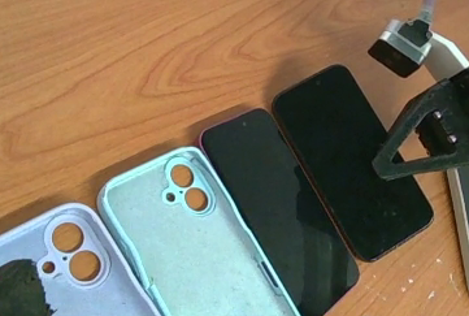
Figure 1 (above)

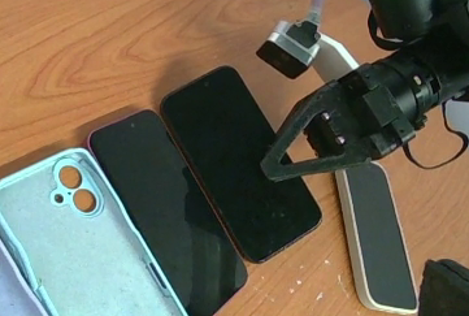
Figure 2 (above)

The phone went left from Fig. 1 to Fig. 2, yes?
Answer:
yes
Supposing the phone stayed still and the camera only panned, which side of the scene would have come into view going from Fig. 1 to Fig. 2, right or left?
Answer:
right
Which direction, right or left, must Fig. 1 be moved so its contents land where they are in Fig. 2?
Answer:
left
